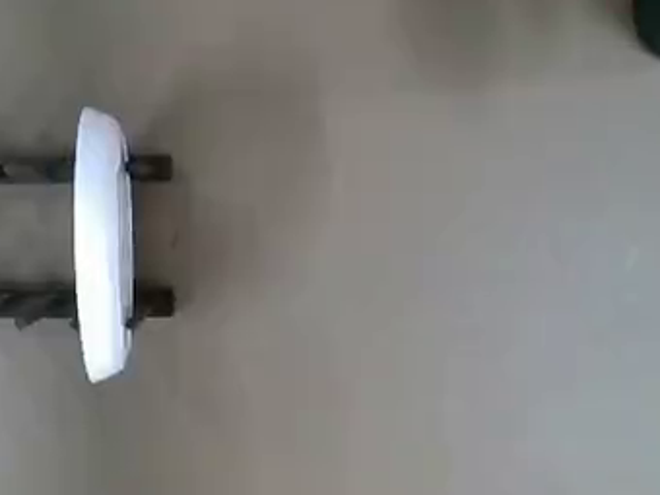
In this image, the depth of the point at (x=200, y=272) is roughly 60.1 centimetres.
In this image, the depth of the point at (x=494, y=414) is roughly 63.4 centimetres.
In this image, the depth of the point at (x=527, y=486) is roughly 64.1 centimetres.
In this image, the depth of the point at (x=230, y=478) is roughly 61.6 centimetres.
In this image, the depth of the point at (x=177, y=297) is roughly 60.1 centimetres.
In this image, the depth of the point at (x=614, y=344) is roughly 63.9 centimetres.
